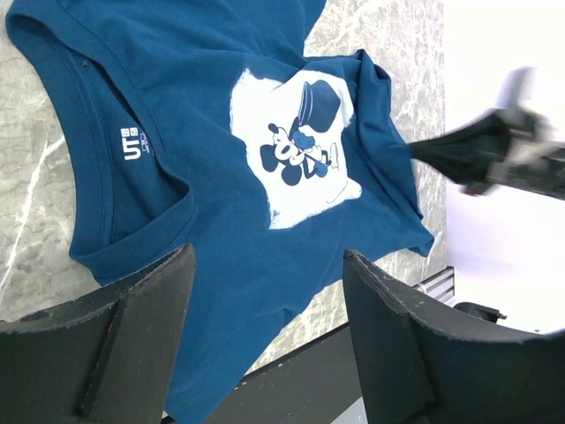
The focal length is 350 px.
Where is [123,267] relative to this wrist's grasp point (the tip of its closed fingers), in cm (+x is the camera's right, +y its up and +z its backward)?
(-10.6, -2.0, -9.3)

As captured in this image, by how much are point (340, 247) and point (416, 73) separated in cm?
40.8

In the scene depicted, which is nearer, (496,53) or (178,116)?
(178,116)

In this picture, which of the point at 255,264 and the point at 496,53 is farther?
the point at 496,53

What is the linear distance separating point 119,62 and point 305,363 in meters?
0.370

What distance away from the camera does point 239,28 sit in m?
0.327

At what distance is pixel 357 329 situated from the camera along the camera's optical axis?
0.121 m

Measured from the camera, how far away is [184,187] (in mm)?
262

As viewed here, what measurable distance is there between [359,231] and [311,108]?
0.609 ft

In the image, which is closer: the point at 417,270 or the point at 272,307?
the point at 272,307

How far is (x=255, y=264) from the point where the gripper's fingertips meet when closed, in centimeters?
17.6

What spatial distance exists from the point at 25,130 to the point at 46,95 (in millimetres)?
27

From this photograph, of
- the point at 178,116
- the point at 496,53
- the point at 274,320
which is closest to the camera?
the point at 178,116

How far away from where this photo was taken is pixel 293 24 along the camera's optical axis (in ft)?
1.222

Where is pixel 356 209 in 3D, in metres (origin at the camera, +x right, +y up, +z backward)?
(0.101, 0.006, -0.467)

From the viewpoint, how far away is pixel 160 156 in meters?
0.260

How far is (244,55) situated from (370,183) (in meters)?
0.266

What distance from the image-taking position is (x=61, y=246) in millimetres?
232

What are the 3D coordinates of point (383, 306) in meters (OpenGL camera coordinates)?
(0.027, -0.024, -0.090)

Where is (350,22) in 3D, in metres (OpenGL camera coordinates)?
(0.096, 0.269, -0.480)

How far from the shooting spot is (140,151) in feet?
0.812

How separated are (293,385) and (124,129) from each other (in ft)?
1.089

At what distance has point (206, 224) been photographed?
0.285 m

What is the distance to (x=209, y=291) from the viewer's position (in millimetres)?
286

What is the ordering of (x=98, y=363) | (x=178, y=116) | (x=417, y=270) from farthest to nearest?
(x=417, y=270) → (x=178, y=116) → (x=98, y=363)

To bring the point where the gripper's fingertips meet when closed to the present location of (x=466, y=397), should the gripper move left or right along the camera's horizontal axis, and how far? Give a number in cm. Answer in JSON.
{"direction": "right", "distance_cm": 3.6}

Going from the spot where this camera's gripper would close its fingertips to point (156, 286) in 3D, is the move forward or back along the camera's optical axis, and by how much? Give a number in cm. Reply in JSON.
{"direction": "back", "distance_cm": 4.4}
